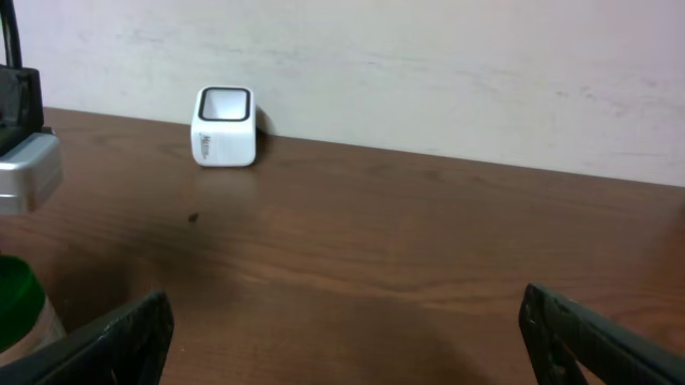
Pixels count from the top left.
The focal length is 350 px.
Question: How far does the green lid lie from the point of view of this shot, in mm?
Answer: Approx. 192 mm.

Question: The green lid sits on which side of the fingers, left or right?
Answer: Left.

